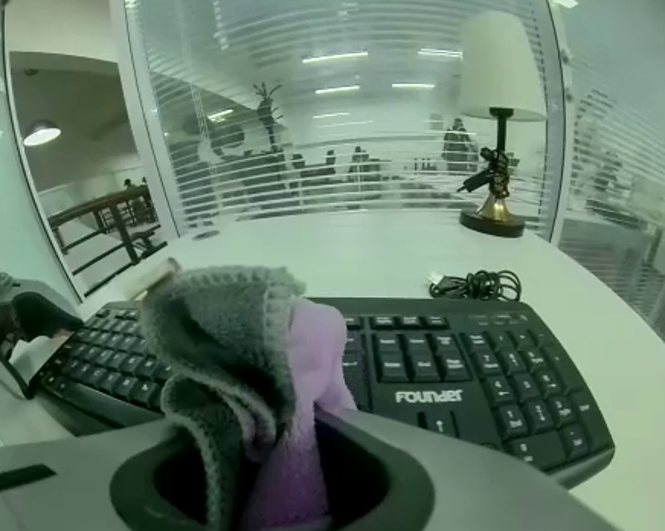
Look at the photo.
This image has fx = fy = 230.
Tell me how far into the scene the keyboard near column 467, row 373 sits, measured from the camera. -> Around 12.5 cm.
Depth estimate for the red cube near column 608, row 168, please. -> I don't see the red cube anywhere in the frame.
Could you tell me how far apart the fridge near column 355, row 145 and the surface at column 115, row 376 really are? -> No fridge in view, so I can't say.
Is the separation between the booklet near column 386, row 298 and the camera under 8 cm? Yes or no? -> The camera can't see the booklet from here.
Find the cloth. Give the pixel, then the depth in cm. -> column 249, row 385, 6.3 cm
